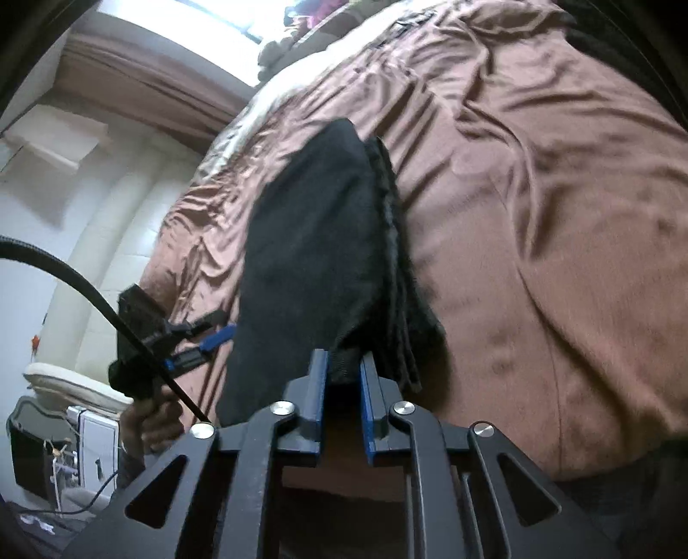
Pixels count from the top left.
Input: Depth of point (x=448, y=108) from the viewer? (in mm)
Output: 286 mm
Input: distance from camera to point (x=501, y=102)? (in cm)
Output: 21.9 cm
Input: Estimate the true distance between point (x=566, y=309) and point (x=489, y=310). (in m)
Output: 0.060 m
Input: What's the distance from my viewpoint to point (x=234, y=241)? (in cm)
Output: 67.5 cm
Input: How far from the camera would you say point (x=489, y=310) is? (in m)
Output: 0.180 m
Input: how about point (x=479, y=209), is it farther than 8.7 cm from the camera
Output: yes
